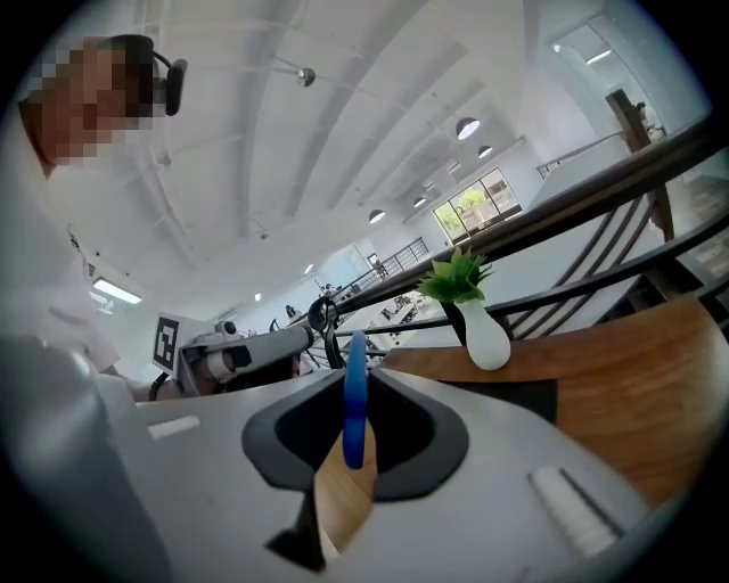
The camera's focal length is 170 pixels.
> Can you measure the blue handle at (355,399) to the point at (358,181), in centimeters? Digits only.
572.4
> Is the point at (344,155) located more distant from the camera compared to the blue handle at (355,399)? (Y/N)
Y.
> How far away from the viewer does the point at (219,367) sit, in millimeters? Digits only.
130
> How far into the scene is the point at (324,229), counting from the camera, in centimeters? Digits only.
527.4
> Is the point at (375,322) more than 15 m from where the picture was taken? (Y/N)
N.
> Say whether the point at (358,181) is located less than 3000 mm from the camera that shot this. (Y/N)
N.
